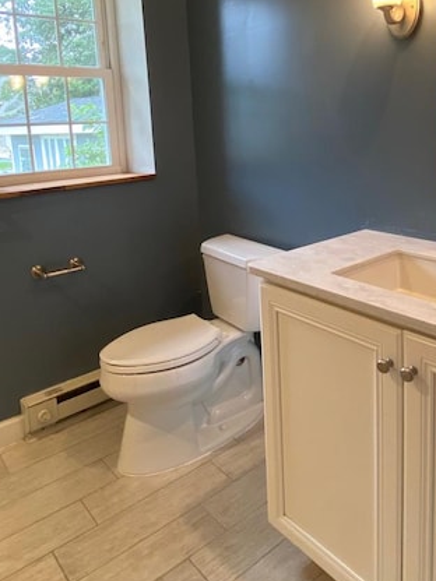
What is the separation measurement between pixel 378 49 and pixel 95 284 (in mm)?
1577

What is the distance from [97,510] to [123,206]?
1214 mm

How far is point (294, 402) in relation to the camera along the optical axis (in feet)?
4.67

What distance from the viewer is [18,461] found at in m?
2.22

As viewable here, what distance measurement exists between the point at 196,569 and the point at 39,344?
1.10m

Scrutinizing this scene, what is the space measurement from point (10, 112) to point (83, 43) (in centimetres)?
50

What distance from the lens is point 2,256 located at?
2.10 meters

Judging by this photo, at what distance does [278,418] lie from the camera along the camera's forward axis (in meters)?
1.49

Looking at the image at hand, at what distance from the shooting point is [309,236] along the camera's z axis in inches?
79.4

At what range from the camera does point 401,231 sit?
64.9 inches

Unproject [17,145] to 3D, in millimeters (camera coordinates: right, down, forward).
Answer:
(-889, -657, 2209)

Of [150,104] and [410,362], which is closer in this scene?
[410,362]

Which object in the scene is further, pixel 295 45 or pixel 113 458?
pixel 113 458

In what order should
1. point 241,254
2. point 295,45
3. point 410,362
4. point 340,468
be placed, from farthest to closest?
point 241,254 → point 295,45 → point 340,468 → point 410,362

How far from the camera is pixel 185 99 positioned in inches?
94.6

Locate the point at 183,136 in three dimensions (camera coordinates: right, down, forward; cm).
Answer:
(-17, -79, 246)

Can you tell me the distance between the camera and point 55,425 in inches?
94.7

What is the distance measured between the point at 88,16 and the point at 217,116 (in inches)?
31.7

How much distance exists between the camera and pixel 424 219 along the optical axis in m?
1.57

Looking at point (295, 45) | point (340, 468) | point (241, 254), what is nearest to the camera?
point (340, 468)

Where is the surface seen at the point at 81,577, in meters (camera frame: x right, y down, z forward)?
(-0.39, 0.81, 1.69)

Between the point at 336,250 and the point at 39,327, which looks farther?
the point at 39,327
